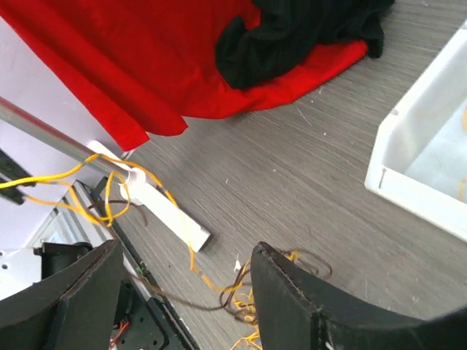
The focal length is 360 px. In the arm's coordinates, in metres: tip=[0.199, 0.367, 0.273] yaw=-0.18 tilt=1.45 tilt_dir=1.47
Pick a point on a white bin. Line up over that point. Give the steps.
White bin: at (421, 165)
Spot straight below the gripper: (351, 346)
Error right in the picture ≈ 0.105 m
Error up in the picture ≈ 0.154 m
Picture right, in the arm's axes = (cos(yaw), sin(yaw)) = (cos(-0.18), sin(-0.18)) = (0.984, -0.179)
Picture up, in the arm's axes = (-sin(yaw), cos(yaw)) = (0.179, 0.984)
Move = error right × picture right + error up × picture up = 0.105 × (0.984, -0.179) + 0.154 × (0.179, 0.984) = (0.131, 0.133) m
New position = tip + move = (0.199, 0.367) + (0.131, 0.133) = (0.330, 0.500) m
Distance to move = √(0.131² + 0.133²) = 0.187 m
Lined up before the move (within 0.02 m)? 0.187 ≥ 0.02, so no
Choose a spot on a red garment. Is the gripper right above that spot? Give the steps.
Red garment: at (128, 50)
Spot straight below the gripper: (351, 346)
Error right in the picture ≈ -0.117 m
Error up in the picture ≈ 0.290 m
Picture right, in the arm's axes = (cos(yaw), sin(yaw)) = (cos(-0.18), sin(-0.18)) = (0.984, -0.179)
Picture up, in the arm's axes = (-sin(yaw), cos(yaw)) = (0.179, 0.984)
Move = error right × picture right + error up × picture up = -0.117 × (0.984, -0.179) + 0.290 × (0.179, 0.984) = (-0.063, 0.306) m
New position = tip + move = (0.199, 0.367) + (-0.063, 0.306) = (0.136, 0.673) m
Distance to move = √((-0.063)² + 0.306²) = 0.312 m
Lined up (within 0.02 m)? 0.312 ≥ 0.02, so no
